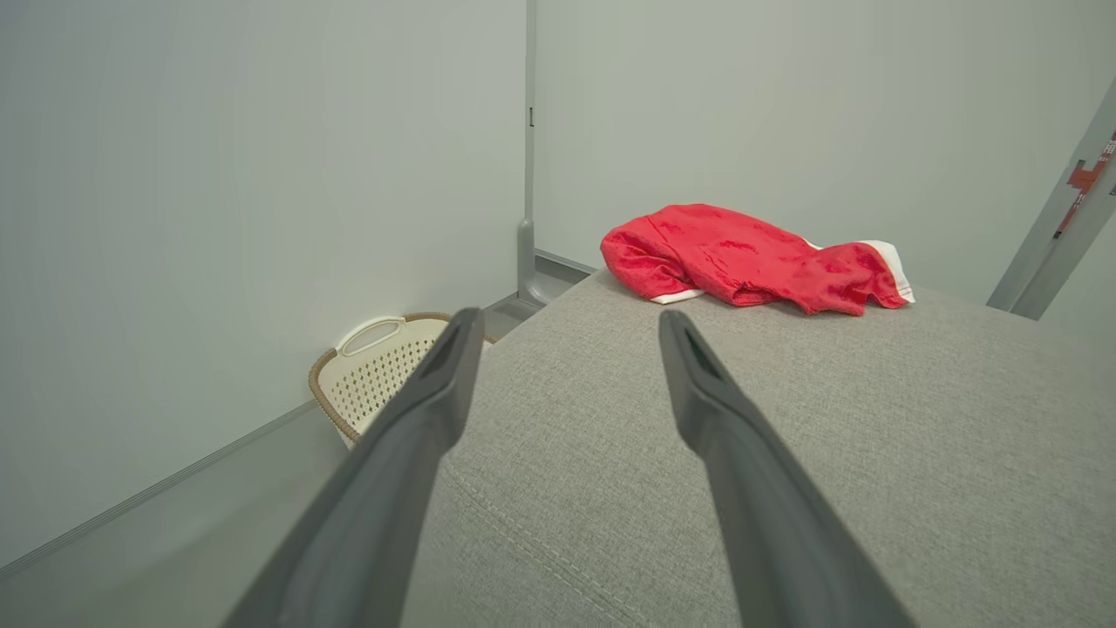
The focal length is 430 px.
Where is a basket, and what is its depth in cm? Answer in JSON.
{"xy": [375, 371], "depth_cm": 69.7}
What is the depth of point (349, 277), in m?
0.618
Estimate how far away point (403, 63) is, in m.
0.561
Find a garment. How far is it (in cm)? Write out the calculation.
Location: (741, 256)
Edge pixels: (601, 248), (902, 268)
Apparent size = √((902 − 601)² + (268 − 248)²) = 302 px
True size ≈ 29.9 cm
Depth = focal length × true size / apparent size = 430 × 29.9 / 302 = 42.6 cm
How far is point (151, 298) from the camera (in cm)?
44.1
